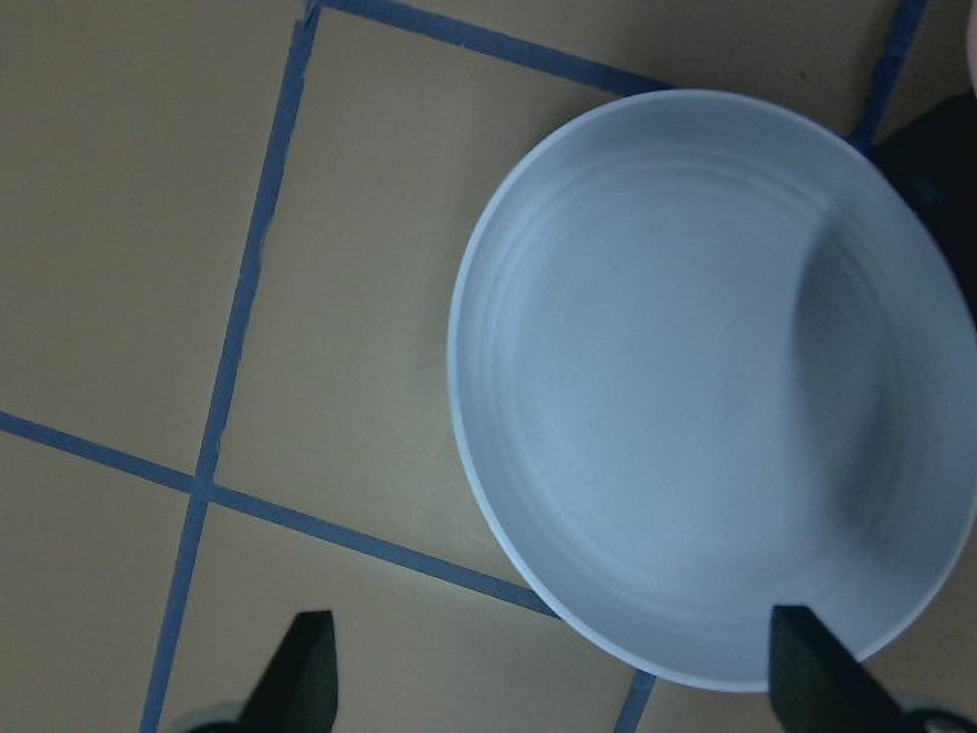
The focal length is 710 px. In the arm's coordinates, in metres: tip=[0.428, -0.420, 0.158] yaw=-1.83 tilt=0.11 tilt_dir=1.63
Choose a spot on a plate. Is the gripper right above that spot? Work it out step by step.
Plate: pixel (713, 351)
Spot straight below the gripper: (559, 458)
Error right in the picture ≈ 0.063 m
Error up in the picture ≈ 0.043 m
Picture right, in the arm's axes = (cos(yaw), sin(yaw)) = (cos(-1.83), sin(-1.83)) = (-0.256, -0.967)
Picture up, in the arm's axes = (-sin(yaw), cos(yaw)) = (0.967, -0.256)
Move = error right × picture right + error up × picture up = 0.063 × (-0.256, -0.967) + 0.043 × (0.967, -0.256) = (0.025, -0.072) m
Target = tip + move = (0.428, -0.420) + (0.025, -0.072) = (0.453, -0.492) m
Length of the move = √(0.025² + (-0.072)²) = 0.076 m
Lined up (within 0.02 m)? 0.076 ≥ 0.02, so no
